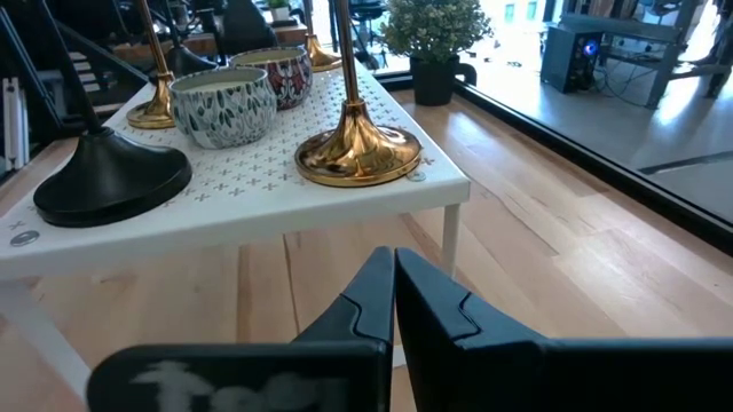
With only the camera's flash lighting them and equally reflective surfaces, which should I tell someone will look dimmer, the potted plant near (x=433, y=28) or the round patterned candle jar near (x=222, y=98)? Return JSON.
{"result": "the potted plant"}
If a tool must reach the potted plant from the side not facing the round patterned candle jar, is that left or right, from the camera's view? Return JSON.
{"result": "right"}
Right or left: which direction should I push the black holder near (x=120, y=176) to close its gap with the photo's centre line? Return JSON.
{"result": "right"}
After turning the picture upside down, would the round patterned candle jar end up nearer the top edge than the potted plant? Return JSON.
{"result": "yes"}
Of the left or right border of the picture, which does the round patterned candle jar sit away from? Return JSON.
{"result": "right"}
